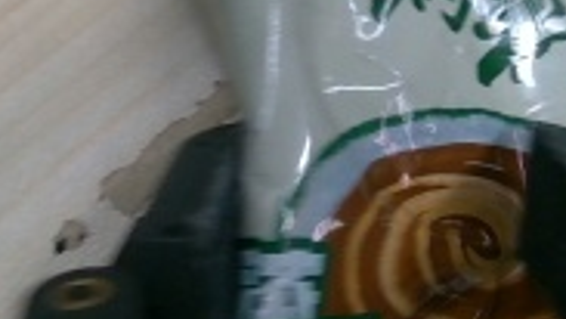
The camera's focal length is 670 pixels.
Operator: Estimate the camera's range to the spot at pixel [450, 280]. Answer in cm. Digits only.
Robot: 8.2
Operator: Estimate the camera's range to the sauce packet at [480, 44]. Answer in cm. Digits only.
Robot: 9.1
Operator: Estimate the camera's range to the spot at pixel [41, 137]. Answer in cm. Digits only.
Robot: 11.9
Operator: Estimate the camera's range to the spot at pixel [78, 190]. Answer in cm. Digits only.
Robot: 11.6
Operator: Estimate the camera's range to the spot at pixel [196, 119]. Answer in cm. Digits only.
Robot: 11.8
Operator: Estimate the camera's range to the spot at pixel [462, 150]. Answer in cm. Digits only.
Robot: 8.6
